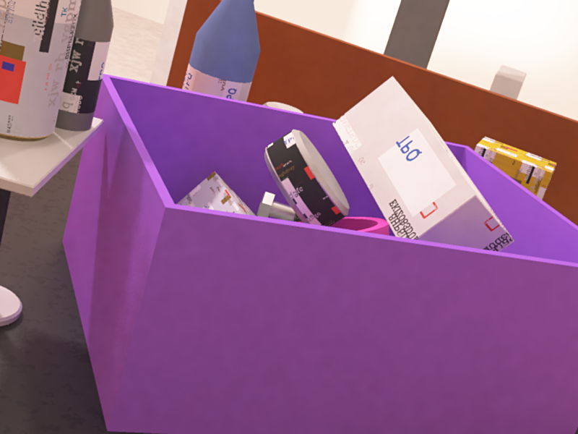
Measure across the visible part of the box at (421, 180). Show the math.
Physical size ≈ 7.4 cm
Edges: (381, 210), (454, 157)
Apparent size = √((454 - 381)² + (210 - 157)²) = 90 px
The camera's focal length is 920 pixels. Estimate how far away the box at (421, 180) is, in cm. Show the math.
Distance = focal length × physical size / apparent size = 920 × 7.4 / 90 = 75.6 cm
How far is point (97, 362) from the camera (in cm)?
69.1
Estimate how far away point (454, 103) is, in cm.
145.2
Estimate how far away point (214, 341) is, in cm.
63.2
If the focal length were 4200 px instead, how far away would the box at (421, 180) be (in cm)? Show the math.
Distance = focal length × physical size / apparent size = 4200 × 7.4 / 90 = 345.3 cm
